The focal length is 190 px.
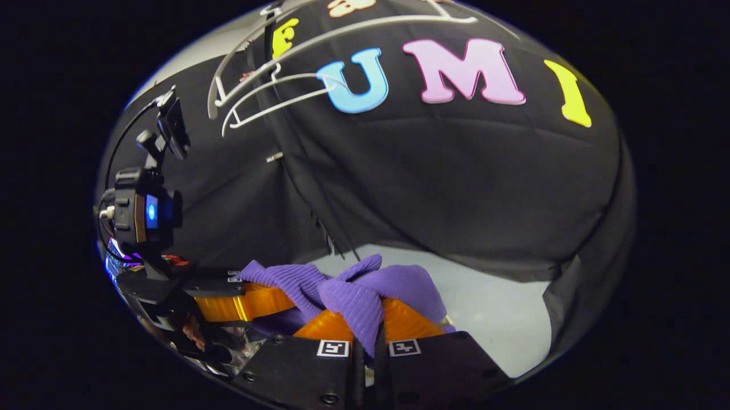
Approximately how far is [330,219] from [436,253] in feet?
2.20

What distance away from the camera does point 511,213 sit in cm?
52.1

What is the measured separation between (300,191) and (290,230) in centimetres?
29.6

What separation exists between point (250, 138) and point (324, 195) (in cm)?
59.5

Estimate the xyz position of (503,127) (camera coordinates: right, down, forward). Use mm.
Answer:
(402, -271, 363)

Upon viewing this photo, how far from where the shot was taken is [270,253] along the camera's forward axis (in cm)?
101.0

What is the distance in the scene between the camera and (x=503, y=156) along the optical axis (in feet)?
1.41

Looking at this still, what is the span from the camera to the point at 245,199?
0.86 m

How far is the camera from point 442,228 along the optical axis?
2.521 ft

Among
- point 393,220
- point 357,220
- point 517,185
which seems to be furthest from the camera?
point 357,220

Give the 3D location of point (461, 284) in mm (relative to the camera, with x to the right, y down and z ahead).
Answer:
(444, 396, 695)

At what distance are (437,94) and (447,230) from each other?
62.7cm

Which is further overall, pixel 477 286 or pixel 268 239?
pixel 268 239

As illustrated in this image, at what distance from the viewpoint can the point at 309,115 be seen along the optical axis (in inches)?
29.77

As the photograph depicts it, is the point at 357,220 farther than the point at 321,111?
Yes

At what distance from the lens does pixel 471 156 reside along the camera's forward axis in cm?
50.5

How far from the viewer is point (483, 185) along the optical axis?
0.54 m
